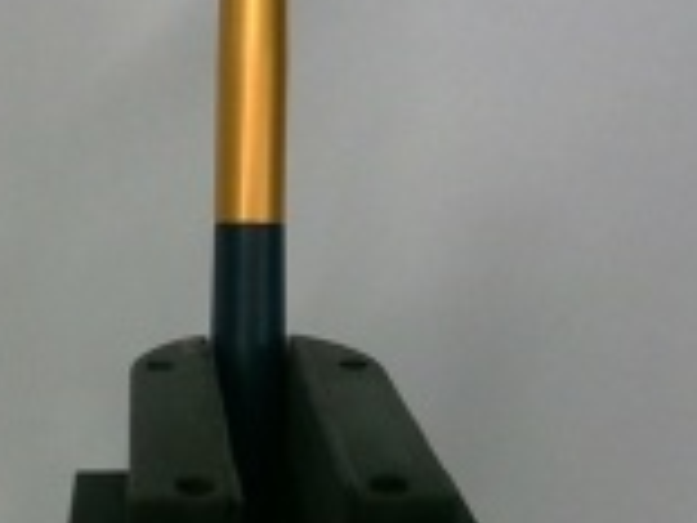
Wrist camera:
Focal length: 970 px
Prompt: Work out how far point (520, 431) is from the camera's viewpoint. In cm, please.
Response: Roughly 15.8 centimeters

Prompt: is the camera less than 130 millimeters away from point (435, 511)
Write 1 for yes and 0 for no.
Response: 1

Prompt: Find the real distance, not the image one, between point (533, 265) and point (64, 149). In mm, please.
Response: Roughly 76 millimeters

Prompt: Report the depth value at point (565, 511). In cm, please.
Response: Roughly 15.9 centimeters

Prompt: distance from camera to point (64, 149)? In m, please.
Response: Roughly 0.143 meters

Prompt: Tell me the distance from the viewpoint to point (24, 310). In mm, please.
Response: Roughly 139 millimeters

